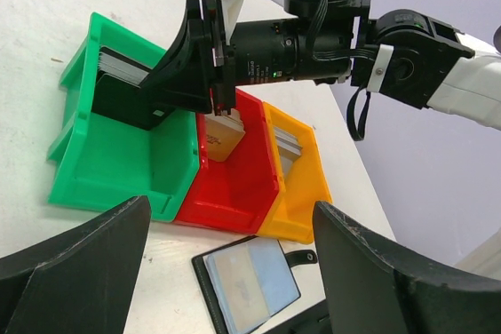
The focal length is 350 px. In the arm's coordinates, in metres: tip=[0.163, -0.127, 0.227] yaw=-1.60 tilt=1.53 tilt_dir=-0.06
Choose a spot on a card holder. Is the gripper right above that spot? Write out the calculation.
Card holder: at (301, 256)
Spot straight below the gripper: (49, 302)
Gap right in the picture ≈ 0.318 m
Gap up in the picture ≈ 0.128 m
Picture right, in the arm's axes = (cos(yaw), sin(yaw)) = (cos(-1.60), sin(-1.60)) = (-0.029, -1.000)
Picture up, in the arm's axes = (-sin(yaw), cos(yaw)) = (1.000, -0.029)
Move = gap right × picture right + gap up × picture up = 0.318 × (-0.029, -1.000) + 0.128 × (1.000, -0.029) = (0.119, -0.322) m
New position = tip + move = (0.163, -0.127) + (0.119, -0.322) = (0.282, -0.449) m
Length of the move = √(0.119² + (-0.322)²) = 0.343 m
Lined up (within 0.02 m)? 0.343 ≥ 0.02, so no
